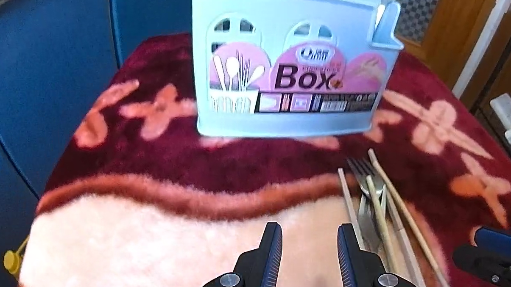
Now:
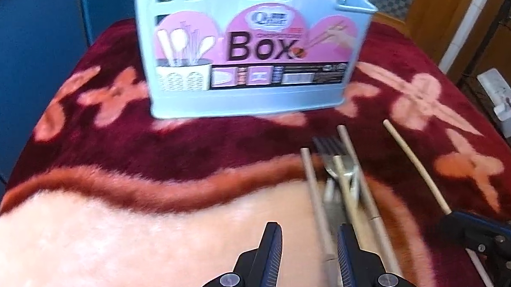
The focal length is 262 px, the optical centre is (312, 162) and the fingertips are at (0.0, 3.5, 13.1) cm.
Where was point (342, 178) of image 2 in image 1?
[373, 195]
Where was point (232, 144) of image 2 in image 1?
[276, 163]
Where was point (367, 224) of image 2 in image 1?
[394, 234]
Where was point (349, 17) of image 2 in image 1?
[380, 54]
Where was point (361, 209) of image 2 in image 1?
[389, 222]
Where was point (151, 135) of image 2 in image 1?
[200, 150]
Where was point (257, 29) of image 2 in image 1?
[303, 63]
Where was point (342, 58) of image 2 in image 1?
[372, 90]
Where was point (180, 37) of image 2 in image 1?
[233, 65]
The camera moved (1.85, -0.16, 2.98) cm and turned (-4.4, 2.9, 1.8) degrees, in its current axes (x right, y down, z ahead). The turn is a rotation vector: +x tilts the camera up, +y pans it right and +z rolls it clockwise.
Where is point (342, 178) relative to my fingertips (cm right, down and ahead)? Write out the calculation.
Same point in image 1: (373, 195)
Lens distortion: too large to triangulate
Estimated depth ≈ 17.7 cm
Right of the camera = (x − centre x) × depth / focal length = (342 − 312) × 17.7 / 262 = 2.0 cm
Down from the camera = (y − centre y) × depth / focal length = (178 − 162) × 17.7 / 262 = 1.1 cm
Offset = (right, down, depth) − fingertips = (2.0, 1.1, 17.7) − (0.0, 3.5, 13.1) = (2.0, -2.4, 4.6) cm
Between the fingers? no
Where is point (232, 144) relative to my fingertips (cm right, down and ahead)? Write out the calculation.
Same point in image 1: (276, 163)
Lens distortion: too large to triangulate
Estimated depth ≈ 19.2 cm
Right of the camera ≈ -6.0 cm
Down from the camera ≈ -1.4 cm
Offset = (right, down, depth) − fingertips = (-6.0, -1.4, 19.2) − (0.0, 3.5, 13.1) = (-6.0, -4.9, 6.1) cm
Between the fingers? no
